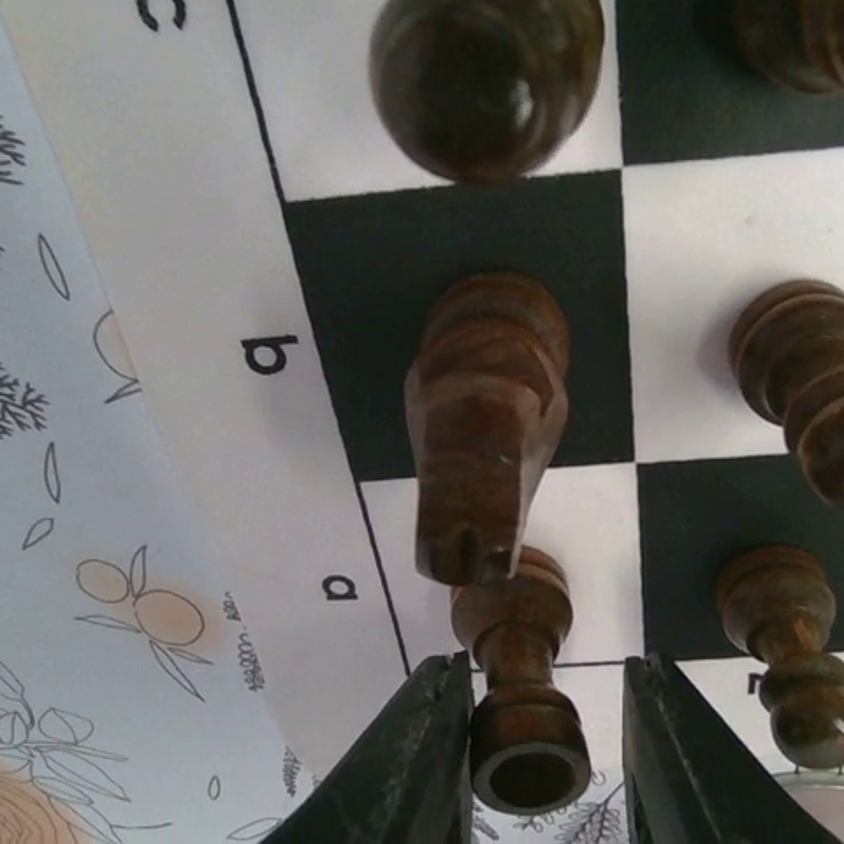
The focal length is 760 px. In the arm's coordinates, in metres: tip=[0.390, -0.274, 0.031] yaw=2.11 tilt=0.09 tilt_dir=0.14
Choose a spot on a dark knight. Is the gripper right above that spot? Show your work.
Dark knight: at (484, 442)
Going straight down, the gripper lands at: (546, 695)
Gap right in the picture ≈ -0.003 m
Gap up in the picture ≈ 0.047 m
Picture right, in the arm's axes = (cos(yaw), sin(yaw)) = (cos(2.11), sin(2.11)) = (-0.513, 0.858)
Picture up, in the arm's axes = (-sin(yaw), cos(yaw)) = (-0.858, -0.513)
Move = gap right × picture right + gap up × picture up = -0.003 × (-0.513, 0.858) + 0.047 × (-0.858, -0.513) = (-0.039, -0.027) m
Goal = tip + move = (0.390, -0.274) + (-0.039, -0.027) = (0.351, -0.301) m
Length of the move = √((-0.039)² + (-0.027)²) = 0.047 m
Lined up (within 0.02 m)? 0.047 ≥ 0.02, so no
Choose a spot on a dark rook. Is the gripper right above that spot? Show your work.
Dark rook: at (523, 676)
Going straight down, the gripper lands at: (546, 695)
Gap right in the picture ≈ -0.002 m
Gap up in the picture ≈ 0.004 m
Picture right, in the arm's axes = (cos(yaw), sin(yaw)) = (cos(2.11), sin(2.11)) = (-0.513, 0.858)
Picture up, in the arm's axes = (-sin(yaw), cos(yaw)) = (-0.858, -0.513)
Move = gap right × picture right + gap up × picture up = -0.002 × (-0.513, 0.858) + 0.004 × (-0.858, -0.513) = (-0.002, -0.004) m
Goal = tip + move = (0.390, -0.274) + (-0.002, -0.004) = (0.388, -0.278) m
Length of the move = √((-0.002)² + (-0.004)²) = 0.004 m
Lined up (within 0.02 m)? 0.004 < 0.02, so yes
